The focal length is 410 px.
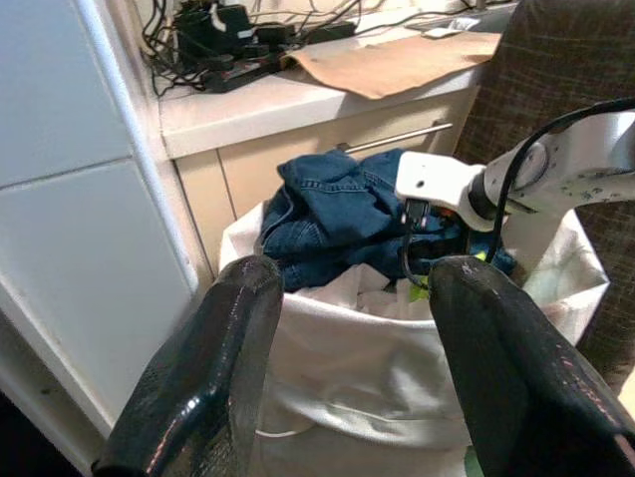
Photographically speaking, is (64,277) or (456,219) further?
(456,219)

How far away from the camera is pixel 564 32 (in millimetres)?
523

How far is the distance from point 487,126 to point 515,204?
368 mm

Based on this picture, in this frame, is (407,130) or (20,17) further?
(407,130)

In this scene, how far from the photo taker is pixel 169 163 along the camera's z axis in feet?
1.675

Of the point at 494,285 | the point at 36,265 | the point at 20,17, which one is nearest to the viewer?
the point at 494,285

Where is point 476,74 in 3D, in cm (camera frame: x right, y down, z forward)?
(26.2, -27.1, 66.5)

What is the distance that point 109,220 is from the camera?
313 mm

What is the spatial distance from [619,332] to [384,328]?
36.6cm

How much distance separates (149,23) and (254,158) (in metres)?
0.450

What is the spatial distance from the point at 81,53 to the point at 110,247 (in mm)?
144

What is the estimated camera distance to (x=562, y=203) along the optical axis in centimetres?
31.2

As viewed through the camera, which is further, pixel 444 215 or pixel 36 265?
pixel 444 215

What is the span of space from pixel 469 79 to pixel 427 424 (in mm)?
557

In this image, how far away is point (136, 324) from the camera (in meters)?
0.376

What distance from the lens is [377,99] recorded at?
0.636 m

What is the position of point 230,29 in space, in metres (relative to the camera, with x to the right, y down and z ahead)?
(-0.173, -0.418, 0.810)

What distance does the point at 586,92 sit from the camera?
19.78 inches

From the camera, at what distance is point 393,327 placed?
0.297 meters

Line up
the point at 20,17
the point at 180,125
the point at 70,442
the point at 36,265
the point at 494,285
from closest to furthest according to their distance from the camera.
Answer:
1. the point at 494,285
2. the point at 20,17
3. the point at 36,265
4. the point at 70,442
5. the point at 180,125

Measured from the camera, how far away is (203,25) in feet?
2.625

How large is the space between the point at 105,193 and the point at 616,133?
1.158 feet

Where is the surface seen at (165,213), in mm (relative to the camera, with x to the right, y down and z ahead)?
(-124, -20, 333)
